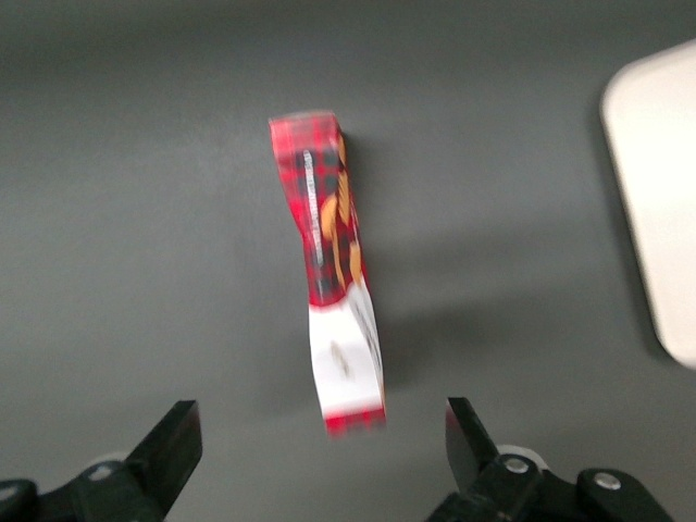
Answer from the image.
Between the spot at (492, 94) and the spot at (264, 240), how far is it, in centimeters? 23.2 cm
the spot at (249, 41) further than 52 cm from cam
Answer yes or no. No
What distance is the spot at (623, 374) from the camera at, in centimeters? 38.9 cm
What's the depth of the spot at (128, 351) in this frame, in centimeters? 38.7 cm
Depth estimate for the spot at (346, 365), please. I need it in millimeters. 279 mm
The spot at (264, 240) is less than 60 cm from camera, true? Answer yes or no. Yes
